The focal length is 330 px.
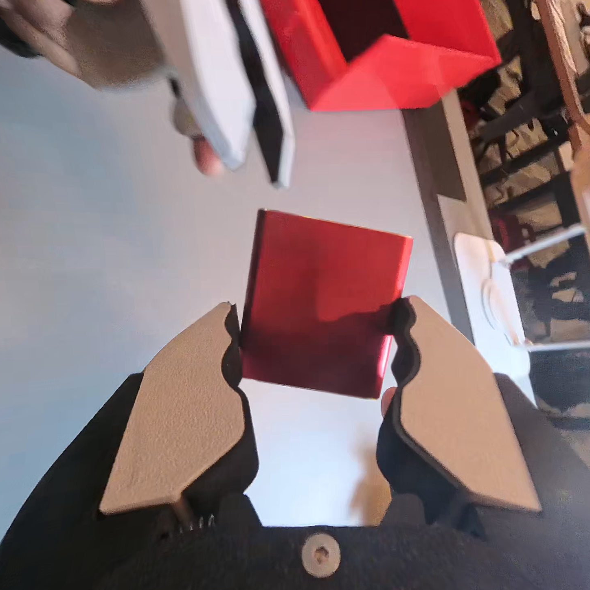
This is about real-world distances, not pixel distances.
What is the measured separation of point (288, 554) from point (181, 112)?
0.640 feet

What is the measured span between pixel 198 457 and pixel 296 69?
1.208 ft

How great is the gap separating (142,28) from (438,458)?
0.150 metres

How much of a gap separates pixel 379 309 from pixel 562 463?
2.77 inches

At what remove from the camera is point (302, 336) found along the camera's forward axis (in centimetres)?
12.1

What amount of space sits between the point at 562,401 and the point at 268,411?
2182mm

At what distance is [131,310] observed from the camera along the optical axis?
0.703 feet

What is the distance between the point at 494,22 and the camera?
3.494 metres

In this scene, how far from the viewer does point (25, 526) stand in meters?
0.057

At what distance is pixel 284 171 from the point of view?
0.528ft

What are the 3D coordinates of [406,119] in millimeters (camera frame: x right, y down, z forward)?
(160, -242, 476)

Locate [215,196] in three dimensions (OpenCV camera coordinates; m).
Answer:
(-0.060, -0.074, 0.270)

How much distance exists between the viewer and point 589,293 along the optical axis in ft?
4.475

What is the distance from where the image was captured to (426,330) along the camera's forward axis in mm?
103

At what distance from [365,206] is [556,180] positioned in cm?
153.5

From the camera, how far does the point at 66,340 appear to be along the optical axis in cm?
19.2

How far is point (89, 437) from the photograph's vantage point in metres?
0.073

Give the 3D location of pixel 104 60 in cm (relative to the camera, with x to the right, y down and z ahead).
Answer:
(-6.3, -7.7, 12.4)
